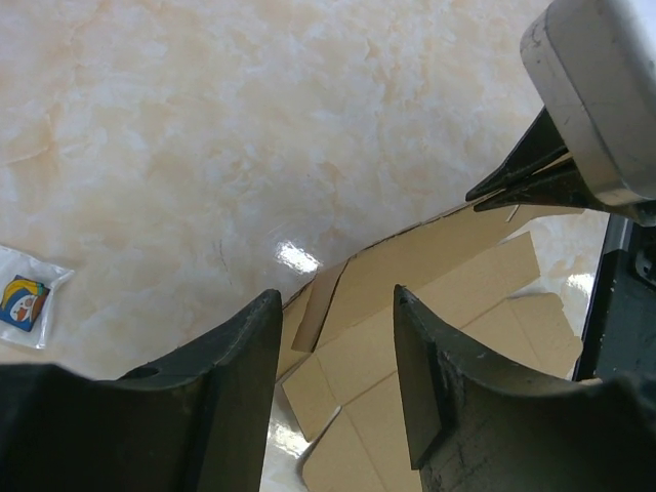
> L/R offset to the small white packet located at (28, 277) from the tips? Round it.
From here, 18 centimetres left.
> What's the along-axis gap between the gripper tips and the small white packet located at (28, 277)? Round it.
Estimated 5 centimetres.
